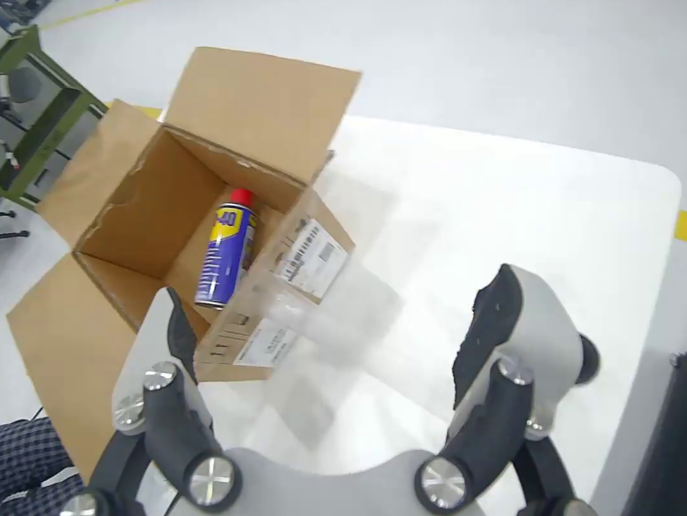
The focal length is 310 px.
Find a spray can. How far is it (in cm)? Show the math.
Pixel: (230, 244)
Edges: (209, 243), (251, 254)
Size in pixels = √((251 - 209)² + (254 - 243)²) = 43 px
Physical size ≈ 6.4 cm
Distance = focal length × physical size / size in pixels = 310 × 6.4 / 43 = 46.1 cm
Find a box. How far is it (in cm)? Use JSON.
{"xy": [133, 206], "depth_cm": 46.0}
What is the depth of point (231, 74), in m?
0.380
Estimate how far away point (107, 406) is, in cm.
29.1
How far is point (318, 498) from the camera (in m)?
0.055
